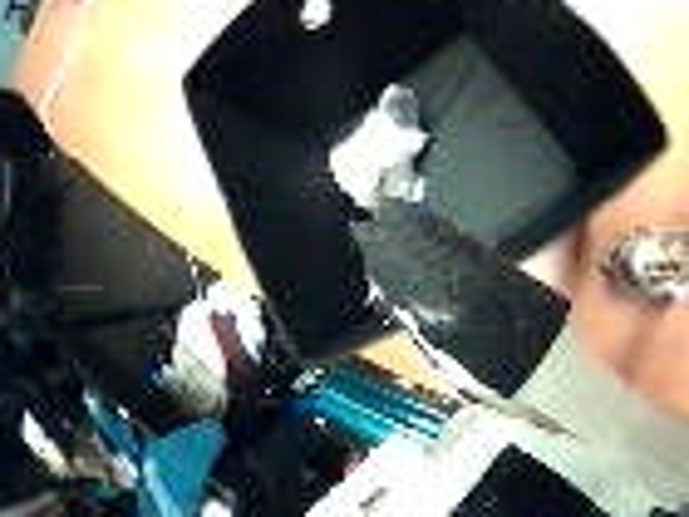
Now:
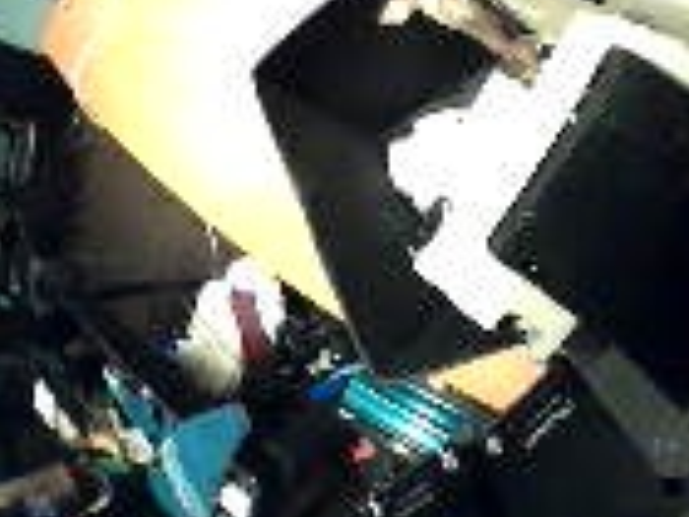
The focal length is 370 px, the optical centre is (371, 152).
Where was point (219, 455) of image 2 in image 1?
[197, 468]
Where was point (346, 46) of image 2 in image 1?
[271, 46]
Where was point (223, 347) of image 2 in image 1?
[207, 371]
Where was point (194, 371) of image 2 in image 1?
[178, 395]
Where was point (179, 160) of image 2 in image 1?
[144, 182]
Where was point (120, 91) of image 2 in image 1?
[88, 120]
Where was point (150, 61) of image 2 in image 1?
[113, 89]
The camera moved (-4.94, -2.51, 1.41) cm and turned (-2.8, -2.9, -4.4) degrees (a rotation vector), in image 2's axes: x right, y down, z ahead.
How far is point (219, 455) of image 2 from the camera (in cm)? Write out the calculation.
In image 1: (197, 468)
Lens distortion: too large to triangulate
Estimated depth: about 47.0 cm
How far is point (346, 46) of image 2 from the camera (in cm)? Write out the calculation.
In image 1: (271, 46)
Lens distortion: small
Without the rotation = (271, 46) rotated by (2.8, 2.9, 4.4) degrees = (299, 21)
Disparity in x = 299 - 346 = -47 px
Pixels from centre = 299 - 371 = -72 px
Depth = (focal length * move right - pixels from centre * move ahead) / disparity = (370 * (-4.94) - (-72) * 1.41) / (-47) = (-1827.8 - (-101.52)) / (-47) = -1726.28 / (-47) = 36.7 cm
